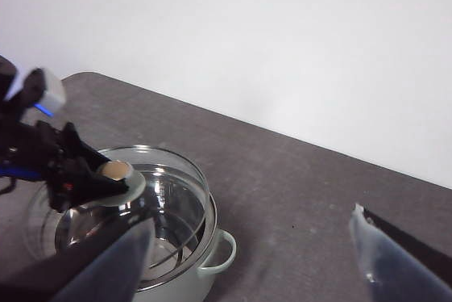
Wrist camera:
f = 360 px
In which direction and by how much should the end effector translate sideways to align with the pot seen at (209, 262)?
Left: 6.0 centimeters
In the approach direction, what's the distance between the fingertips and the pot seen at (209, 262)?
28.6 centimeters
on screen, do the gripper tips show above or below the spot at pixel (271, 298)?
Above
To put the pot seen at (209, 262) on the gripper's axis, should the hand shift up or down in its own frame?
Down
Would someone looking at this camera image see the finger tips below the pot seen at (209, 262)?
No
